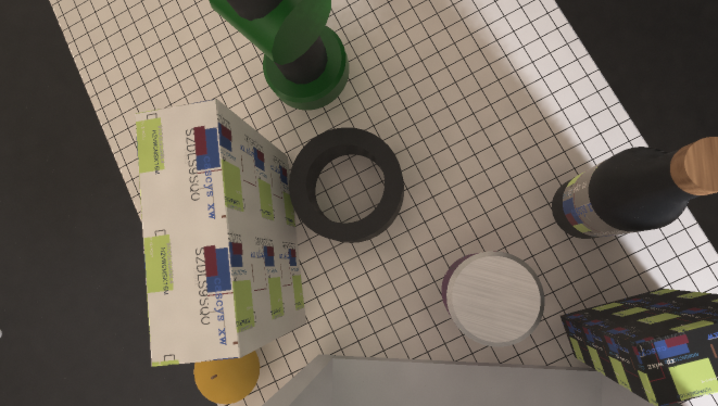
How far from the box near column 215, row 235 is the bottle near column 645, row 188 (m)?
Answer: 0.281
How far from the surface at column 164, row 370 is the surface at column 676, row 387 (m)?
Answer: 1.262
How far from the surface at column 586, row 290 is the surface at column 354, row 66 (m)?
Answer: 0.322
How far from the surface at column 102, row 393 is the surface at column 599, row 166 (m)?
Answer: 1.374
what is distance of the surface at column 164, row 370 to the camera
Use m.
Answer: 1.340
